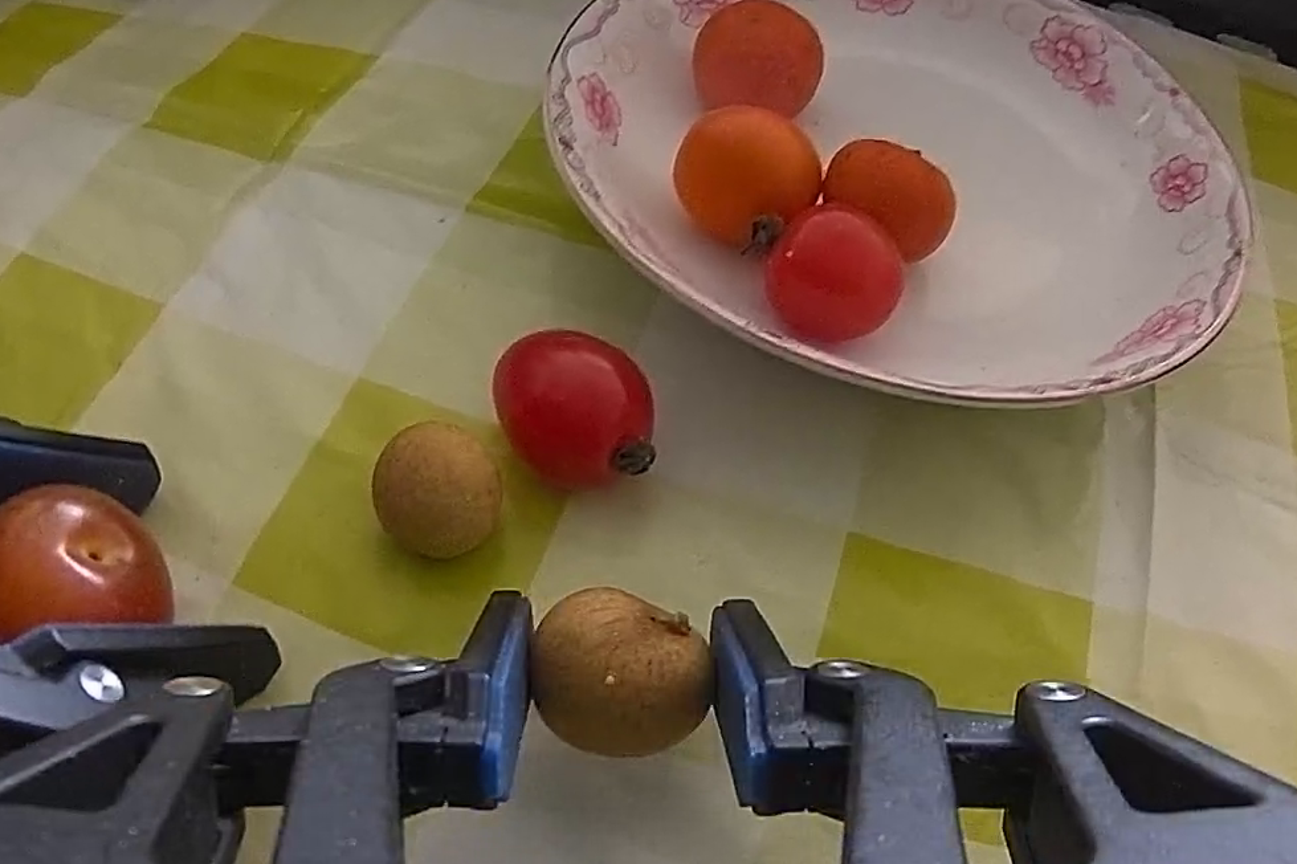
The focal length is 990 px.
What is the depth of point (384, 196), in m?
0.247
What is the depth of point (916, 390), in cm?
17.2
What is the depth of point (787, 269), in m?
0.199
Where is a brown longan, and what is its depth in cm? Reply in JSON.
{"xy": [620, 669], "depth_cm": 12.6}
